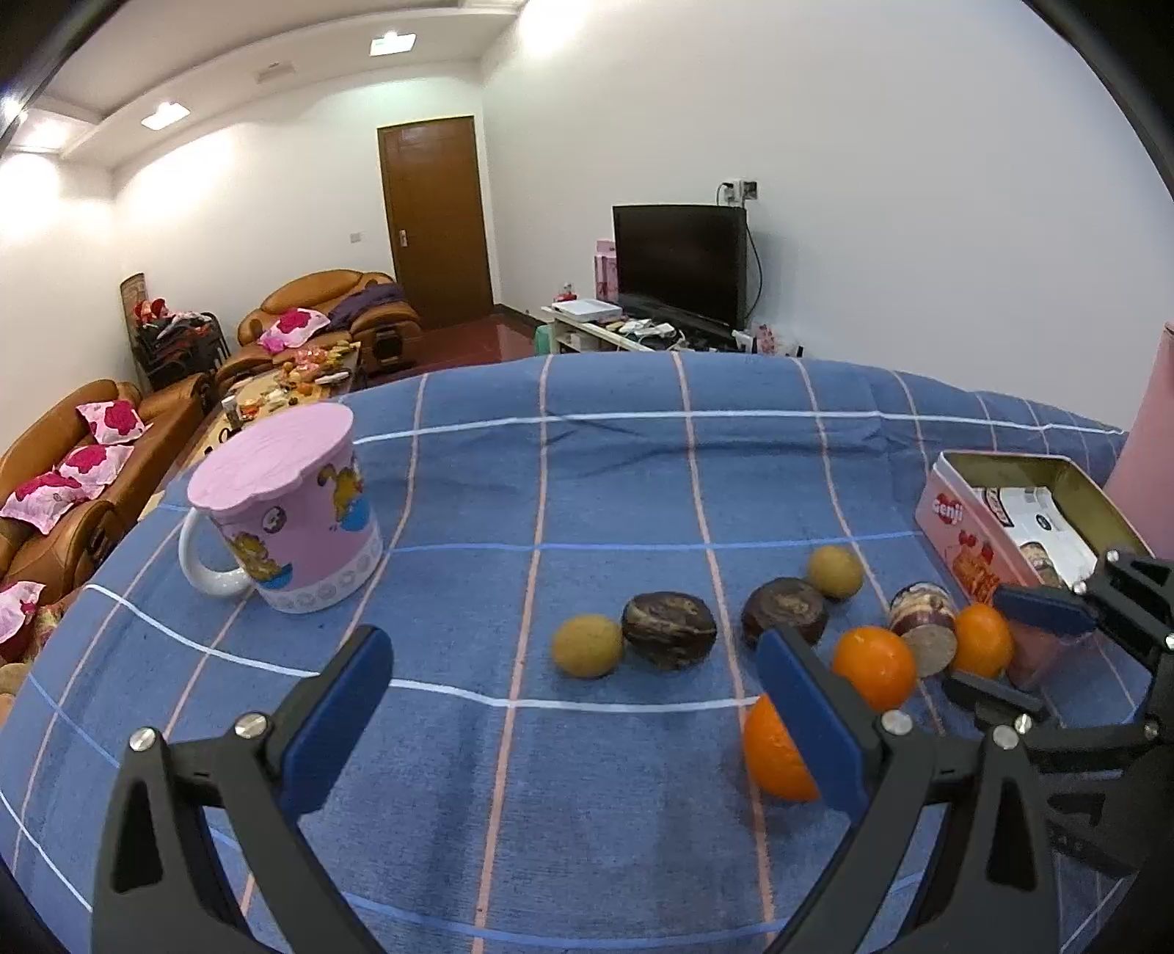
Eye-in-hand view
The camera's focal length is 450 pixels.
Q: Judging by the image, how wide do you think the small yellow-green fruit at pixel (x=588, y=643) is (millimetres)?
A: about 27 millimetres
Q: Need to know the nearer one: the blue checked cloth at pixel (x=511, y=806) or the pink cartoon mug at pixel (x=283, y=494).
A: the blue checked cloth
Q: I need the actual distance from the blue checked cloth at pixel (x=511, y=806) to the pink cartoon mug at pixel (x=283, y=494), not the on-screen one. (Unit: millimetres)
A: about 158 millimetres
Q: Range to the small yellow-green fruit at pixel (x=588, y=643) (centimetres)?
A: about 16.5 centimetres
